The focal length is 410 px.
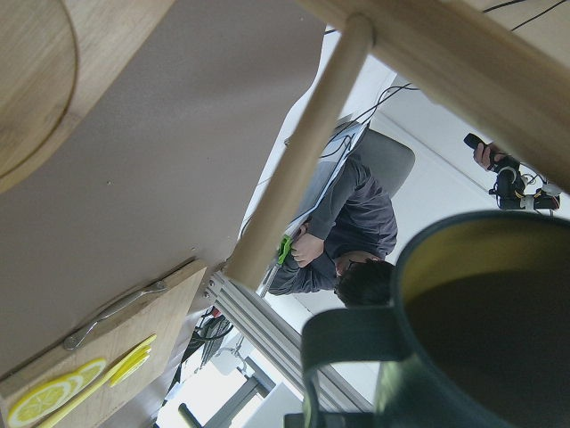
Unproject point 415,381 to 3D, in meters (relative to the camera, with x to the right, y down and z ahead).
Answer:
(0.032, 0.040, 0.102)

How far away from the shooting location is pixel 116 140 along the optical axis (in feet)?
0.860

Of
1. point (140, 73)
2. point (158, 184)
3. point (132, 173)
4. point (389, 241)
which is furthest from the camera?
point (389, 241)

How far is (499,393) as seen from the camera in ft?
0.503

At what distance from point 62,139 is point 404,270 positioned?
18.6 cm

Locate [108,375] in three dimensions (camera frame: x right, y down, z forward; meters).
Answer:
(-0.210, 0.189, 0.490)

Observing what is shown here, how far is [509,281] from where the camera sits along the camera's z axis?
0.139m

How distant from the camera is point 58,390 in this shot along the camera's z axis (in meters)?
0.394

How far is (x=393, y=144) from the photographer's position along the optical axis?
1.601 meters

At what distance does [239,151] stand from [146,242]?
124 millimetres

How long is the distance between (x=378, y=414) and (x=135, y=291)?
0.362 metres

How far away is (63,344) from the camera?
0.389 m

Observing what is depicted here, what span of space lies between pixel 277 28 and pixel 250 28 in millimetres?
34

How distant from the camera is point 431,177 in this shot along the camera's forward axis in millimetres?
2426

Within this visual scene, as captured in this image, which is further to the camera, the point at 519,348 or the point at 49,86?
the point at 49,86

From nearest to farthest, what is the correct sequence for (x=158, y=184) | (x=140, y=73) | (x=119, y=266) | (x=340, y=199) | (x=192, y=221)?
(x=140, y=73) < (x=158, y=184) < (x=119, y=266) < (x=192, y=221) < (x=340, y=199)

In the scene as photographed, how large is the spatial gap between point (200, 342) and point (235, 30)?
0.982 m

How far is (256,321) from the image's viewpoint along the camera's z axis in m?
0.578

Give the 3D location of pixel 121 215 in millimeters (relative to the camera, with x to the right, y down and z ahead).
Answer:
(-128, -1, 324)

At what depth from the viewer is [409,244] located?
5.11 inches

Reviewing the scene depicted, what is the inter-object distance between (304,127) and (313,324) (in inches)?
2.15

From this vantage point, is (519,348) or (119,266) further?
(119,266)

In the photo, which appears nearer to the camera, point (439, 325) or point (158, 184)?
point (439, 325)
